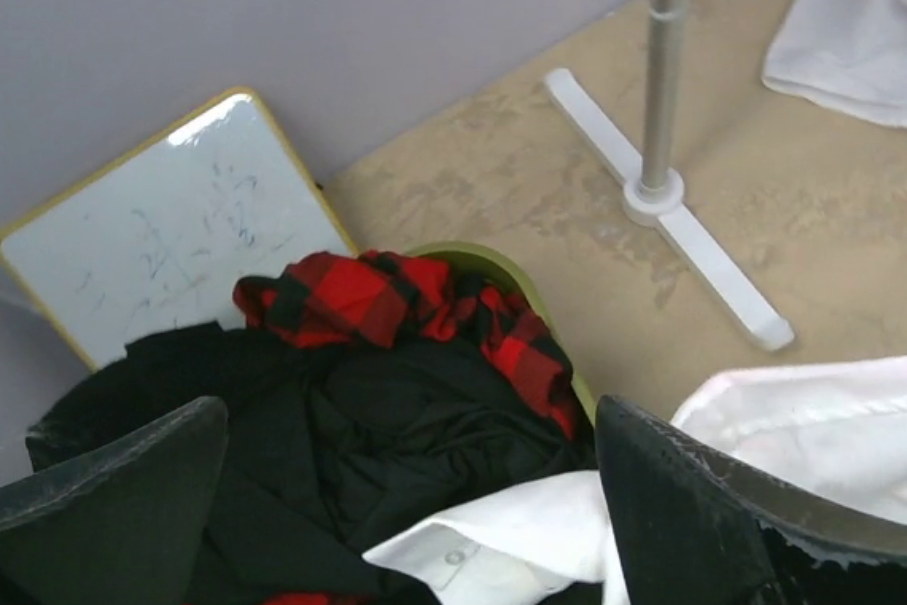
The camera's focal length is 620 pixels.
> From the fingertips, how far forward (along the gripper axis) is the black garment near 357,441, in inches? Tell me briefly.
That'd be 5.1 inches.
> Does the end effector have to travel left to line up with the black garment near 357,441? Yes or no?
yes
